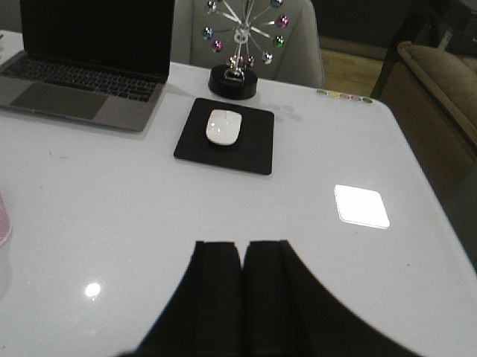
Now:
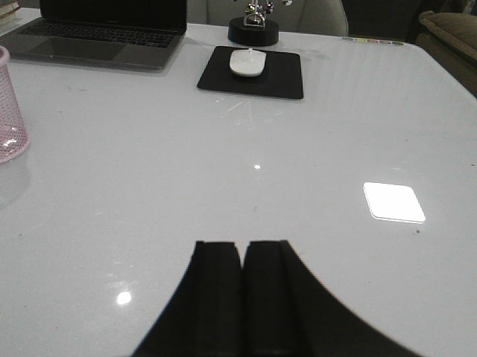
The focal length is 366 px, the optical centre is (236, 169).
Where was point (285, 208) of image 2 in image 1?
hidden
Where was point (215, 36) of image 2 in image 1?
[196, 81]
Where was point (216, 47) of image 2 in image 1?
[195, 101]
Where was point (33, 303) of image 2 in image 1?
out of view
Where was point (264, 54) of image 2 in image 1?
[239, 118]
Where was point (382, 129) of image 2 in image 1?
[338, 216]
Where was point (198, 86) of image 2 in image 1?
[175, 155]
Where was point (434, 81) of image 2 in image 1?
[393, 154]
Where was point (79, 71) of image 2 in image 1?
[60, 129]
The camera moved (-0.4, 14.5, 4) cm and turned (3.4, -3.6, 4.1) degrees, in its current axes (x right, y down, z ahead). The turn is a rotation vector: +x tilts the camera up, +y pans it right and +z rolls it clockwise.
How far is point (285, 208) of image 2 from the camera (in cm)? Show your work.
Same point in image 1: hidden, so can't triangulate
Depth by eye ≈ 35.4 cm
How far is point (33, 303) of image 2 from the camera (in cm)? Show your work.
Same point in image 1: out of view, so can't triangulate
Depth by eye ≈ 25.7 cm
